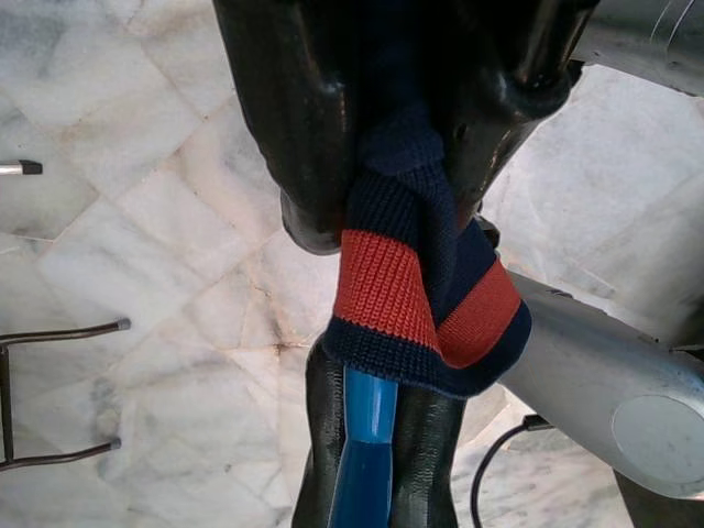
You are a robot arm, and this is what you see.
Which is at a greater distance from the camera, the spot at pixel column 556, row 322 or the spot at pixel column 122, row 175?
=> spot at pixel column 122, row 175
Which one is closer to the lens, the spot at pixel column 281, row 402 or the red-and-navy ribbed collar, in this image?
=> red-and-navy ribbed collar
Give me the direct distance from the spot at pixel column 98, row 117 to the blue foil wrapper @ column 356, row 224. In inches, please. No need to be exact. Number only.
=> Not visible.
Tell me how far into the scene the spot at pixel column 111, row 418 sits, measured from the camera. In inches, please. No need to be exact. Number only.
=> 46
